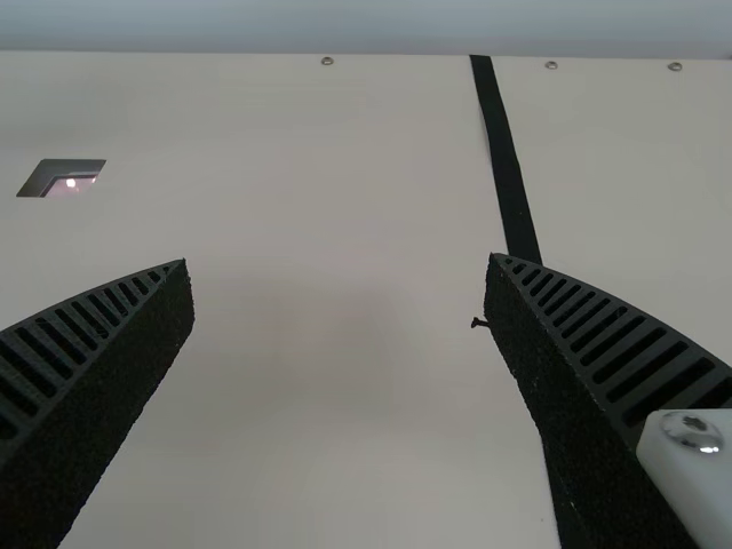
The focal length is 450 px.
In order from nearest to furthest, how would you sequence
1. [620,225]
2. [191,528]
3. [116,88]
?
[191,528] → [620,225] → [116,88]

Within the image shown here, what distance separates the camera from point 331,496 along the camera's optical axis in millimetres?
241

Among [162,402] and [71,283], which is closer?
[162,402]

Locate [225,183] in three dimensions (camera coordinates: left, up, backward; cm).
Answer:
(12.2, 7.8, -38.8)

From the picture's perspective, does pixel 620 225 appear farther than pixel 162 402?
Yes

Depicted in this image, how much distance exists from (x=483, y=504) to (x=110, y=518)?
19.7 cm

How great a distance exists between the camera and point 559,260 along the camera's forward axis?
0.341 m

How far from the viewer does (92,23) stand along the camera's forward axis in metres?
0.555

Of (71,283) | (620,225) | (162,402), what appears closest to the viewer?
(162,402)

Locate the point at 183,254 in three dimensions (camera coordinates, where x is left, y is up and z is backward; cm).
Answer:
(13.9, 1.5, -34.0)

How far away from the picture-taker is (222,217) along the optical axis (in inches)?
14.32

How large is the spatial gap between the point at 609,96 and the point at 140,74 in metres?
0.513

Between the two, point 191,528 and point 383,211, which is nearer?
point 191,528

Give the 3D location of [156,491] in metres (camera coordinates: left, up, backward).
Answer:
(0.115, -0.118, -0.242)

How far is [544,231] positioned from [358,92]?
24.8 centimetres

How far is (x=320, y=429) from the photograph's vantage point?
263mm

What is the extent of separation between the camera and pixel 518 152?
416 millimetres

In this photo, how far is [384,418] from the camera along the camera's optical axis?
0.879 feet

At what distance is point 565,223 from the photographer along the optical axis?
14.33 inches

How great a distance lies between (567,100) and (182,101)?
404 millimetres

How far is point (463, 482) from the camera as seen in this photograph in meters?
0.247

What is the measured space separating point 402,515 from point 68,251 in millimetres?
306

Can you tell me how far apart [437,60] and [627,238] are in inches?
11.82
